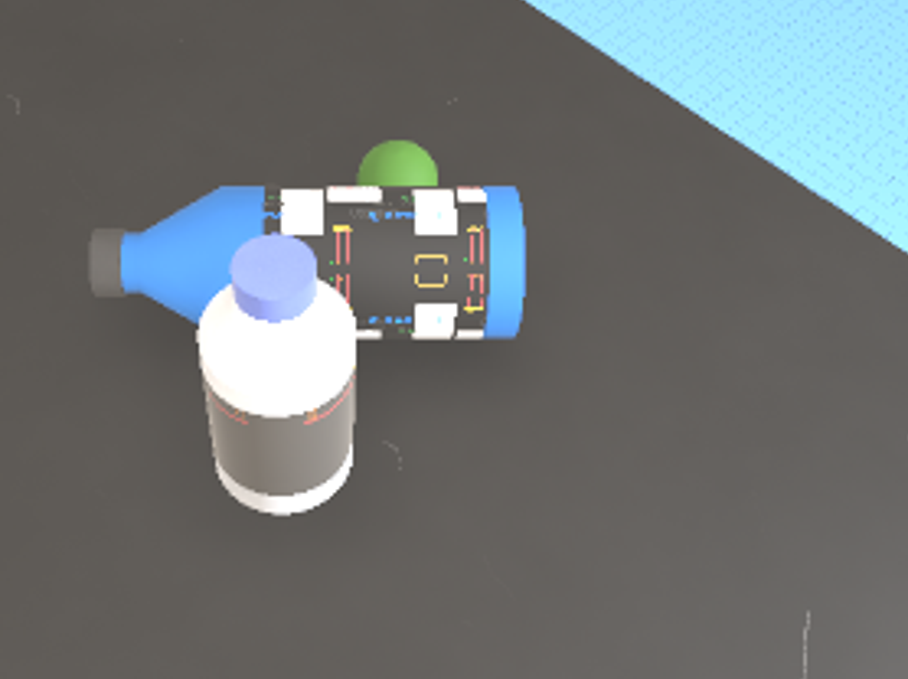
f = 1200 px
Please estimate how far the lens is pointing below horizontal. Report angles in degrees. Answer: 53
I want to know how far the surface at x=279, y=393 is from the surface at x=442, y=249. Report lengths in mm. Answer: 114
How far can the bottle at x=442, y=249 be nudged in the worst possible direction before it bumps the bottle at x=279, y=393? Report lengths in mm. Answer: 14
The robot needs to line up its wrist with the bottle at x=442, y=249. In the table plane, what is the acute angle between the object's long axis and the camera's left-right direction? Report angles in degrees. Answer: 4
